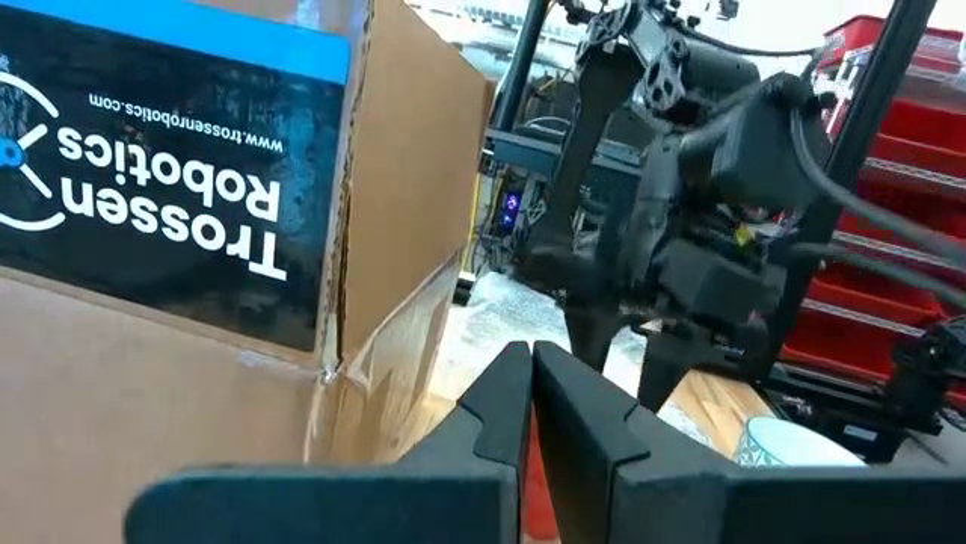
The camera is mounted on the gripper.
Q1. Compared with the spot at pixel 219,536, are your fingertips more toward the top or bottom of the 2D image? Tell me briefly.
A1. The fingertips are nearer the top of the 2D image than the spot at pixel 219,536.

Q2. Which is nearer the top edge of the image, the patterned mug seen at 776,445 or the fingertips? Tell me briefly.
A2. The fingertips are nearer the top of the image than the patterned mug seen at 776,445.

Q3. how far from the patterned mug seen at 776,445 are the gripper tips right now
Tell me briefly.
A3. 12.6 inches.

